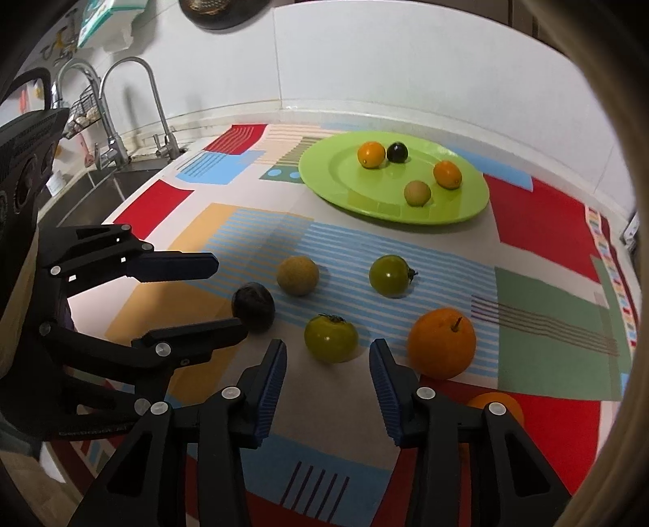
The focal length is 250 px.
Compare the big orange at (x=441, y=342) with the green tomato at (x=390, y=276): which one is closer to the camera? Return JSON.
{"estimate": "big orange"}
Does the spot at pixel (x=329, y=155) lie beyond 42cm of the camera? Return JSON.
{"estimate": false}
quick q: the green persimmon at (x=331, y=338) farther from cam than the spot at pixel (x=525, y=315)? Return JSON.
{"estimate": false}
